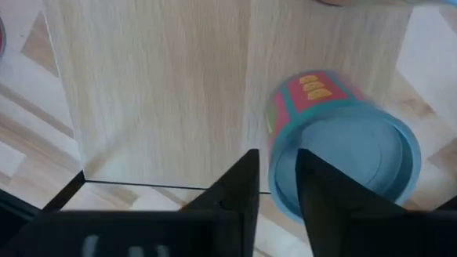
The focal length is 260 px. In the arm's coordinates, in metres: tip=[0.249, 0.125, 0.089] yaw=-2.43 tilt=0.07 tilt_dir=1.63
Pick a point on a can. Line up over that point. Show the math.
Can: at (323, 119)
Going straight down, the gripper lands at: (277, 160)
Offset right in the picture ≈ 0.018 m
Offset up in the picture ≈ 0.018 m
Picture right, in the arm's axes = (cos(yaw), sin(yaw)) = (cos(-2.43), sin(-2.43)) = (-0.757, -0.653)
Picture up, in the arm's axes = (-sin(yaw), cos(yaw)) = (0.653, -0.757)
Move = offset right × picture right + offset up × picture up = 0.018 × (-0.757, -0.653) + 0.018 × (0.653, -0.757) = (-0.002, -0.025) m
Goal = tip + move = (0.249, 0.125) + (-0.002, -0.025) = (0.247, 0.100) m
Length of the move = √((-0.002)² + (-0.025)²) = 0.025 m
Lined up to begin with (within 0.02 m)? 0.025 ≥ 0.02, so no
